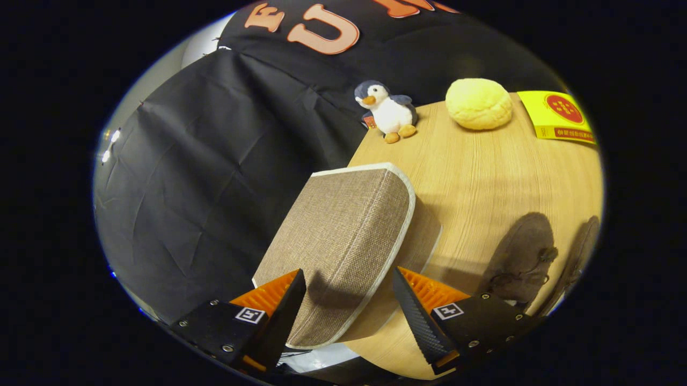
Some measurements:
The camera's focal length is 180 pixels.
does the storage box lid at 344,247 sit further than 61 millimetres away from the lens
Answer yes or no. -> Yes
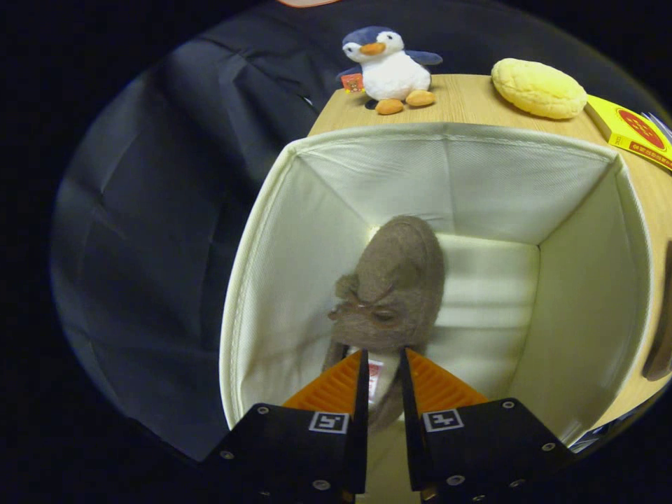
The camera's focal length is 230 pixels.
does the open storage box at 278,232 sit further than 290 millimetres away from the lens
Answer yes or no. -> No
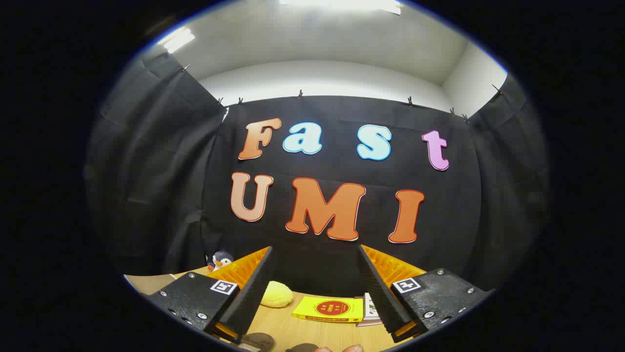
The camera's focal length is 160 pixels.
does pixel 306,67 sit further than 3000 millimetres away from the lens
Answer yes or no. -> No
